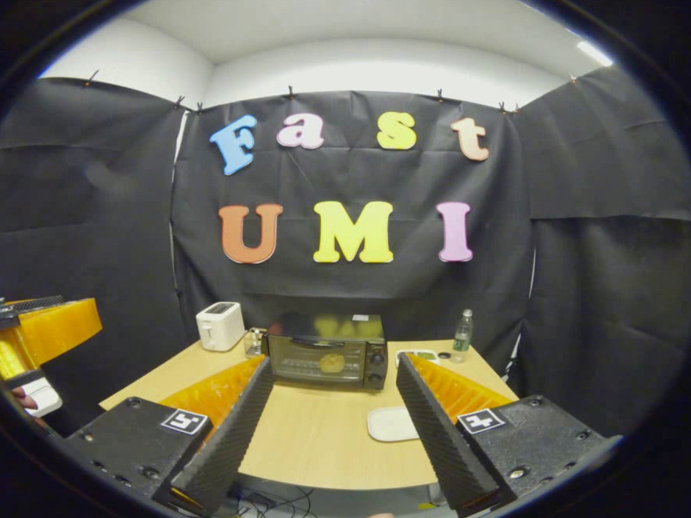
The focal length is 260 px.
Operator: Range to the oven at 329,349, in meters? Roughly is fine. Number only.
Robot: 0.61
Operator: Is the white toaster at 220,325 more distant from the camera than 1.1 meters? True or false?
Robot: false
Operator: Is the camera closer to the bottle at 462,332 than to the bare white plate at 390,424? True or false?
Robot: false
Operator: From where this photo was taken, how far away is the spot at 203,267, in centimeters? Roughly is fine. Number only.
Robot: 105
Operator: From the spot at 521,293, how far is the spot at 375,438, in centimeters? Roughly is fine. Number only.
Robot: 106
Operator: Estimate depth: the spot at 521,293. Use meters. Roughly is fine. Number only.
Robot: 1.03
